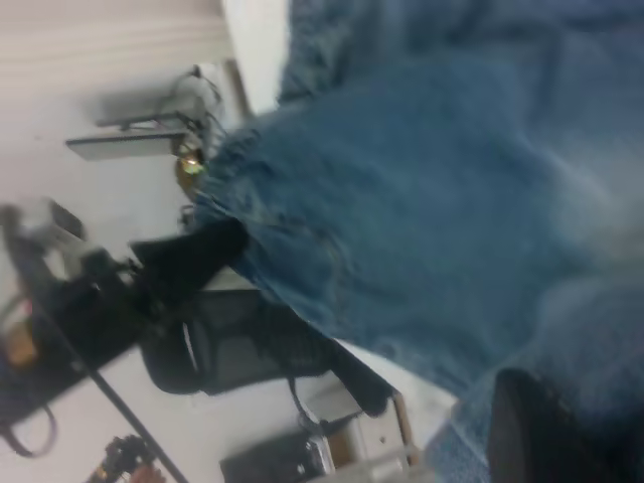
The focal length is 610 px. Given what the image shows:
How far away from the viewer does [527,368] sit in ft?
0.41

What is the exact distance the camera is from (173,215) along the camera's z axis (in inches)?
112.32

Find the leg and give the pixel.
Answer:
[453,200]

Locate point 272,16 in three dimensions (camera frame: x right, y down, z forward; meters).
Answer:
(-0.047, -0.246, 0.657)

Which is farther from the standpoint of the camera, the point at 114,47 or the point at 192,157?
the point at 192,157

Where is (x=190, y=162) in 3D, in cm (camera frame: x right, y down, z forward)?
(-46.5, -31.3, 227.0)

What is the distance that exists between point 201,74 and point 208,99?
0.07 meters

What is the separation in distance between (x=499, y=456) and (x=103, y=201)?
2839 mm

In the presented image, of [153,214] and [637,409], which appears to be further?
[153,214]

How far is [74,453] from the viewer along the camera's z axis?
221.9cm

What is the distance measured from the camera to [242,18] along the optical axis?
0.77 meters

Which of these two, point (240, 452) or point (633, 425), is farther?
point (240, 452)

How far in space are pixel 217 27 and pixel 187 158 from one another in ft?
4.51

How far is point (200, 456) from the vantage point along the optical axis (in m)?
2.61

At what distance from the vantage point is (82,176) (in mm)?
2697

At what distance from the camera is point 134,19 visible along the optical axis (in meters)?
0.88

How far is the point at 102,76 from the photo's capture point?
3.099 feet

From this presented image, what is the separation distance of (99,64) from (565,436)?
0.94m
